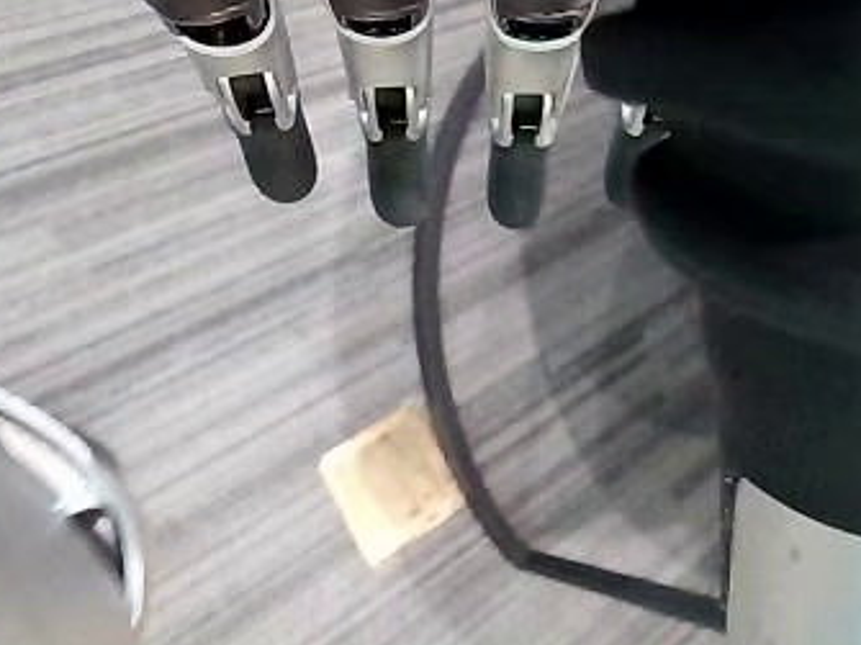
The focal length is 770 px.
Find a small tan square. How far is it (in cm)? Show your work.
Location: (420, 499)
Endpoints: (364, 430), (420, 534)
Size in pixels = sqrt((420 - 364)^2 + (534 - 430)^2) = 118 px
Physical size: about 9.2 cm
Depth = focal length * physical size / size in pixels = 770 * 9.2 / 118 = 60.0 cm
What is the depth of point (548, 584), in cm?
64.9
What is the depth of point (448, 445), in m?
0.603
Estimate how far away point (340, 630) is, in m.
0.566
